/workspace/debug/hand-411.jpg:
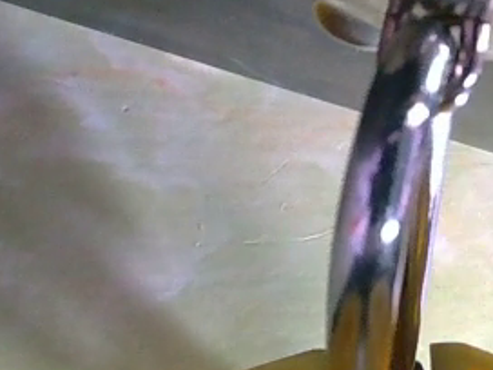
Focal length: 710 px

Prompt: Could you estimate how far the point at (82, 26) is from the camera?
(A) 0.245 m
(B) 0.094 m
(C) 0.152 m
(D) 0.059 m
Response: (B) 0.094 m

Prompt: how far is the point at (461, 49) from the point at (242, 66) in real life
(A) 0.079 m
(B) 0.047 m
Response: (B) 0.047 m

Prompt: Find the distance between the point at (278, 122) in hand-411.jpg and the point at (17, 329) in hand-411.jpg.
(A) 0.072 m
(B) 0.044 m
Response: (B) 0.044 m

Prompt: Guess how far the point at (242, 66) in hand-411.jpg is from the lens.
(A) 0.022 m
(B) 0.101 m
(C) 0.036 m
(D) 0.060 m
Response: (B) 0.101 m

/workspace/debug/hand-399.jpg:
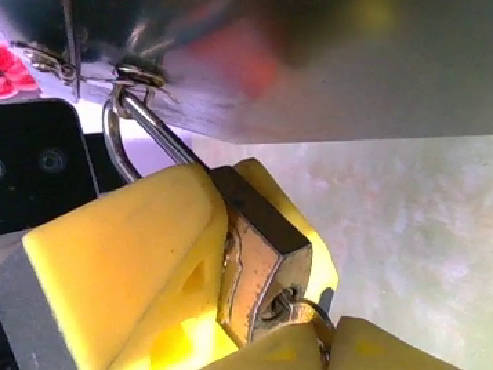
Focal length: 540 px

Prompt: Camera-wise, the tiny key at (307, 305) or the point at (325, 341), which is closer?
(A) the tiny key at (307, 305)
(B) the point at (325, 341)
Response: (B) the point at (325, 341)

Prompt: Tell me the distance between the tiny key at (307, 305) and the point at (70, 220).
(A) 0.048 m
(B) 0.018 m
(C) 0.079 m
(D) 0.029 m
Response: (A) 0.048 m

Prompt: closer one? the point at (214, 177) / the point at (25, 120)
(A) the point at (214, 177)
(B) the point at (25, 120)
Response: (A) the point at (214, 177)

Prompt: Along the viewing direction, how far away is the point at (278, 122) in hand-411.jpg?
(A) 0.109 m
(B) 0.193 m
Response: (A) 0.109 m

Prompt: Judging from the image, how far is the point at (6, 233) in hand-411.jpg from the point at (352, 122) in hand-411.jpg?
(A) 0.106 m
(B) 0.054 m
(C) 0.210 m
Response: (B) 0.054 m

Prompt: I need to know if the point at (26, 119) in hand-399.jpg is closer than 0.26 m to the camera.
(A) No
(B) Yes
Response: (B) Yes

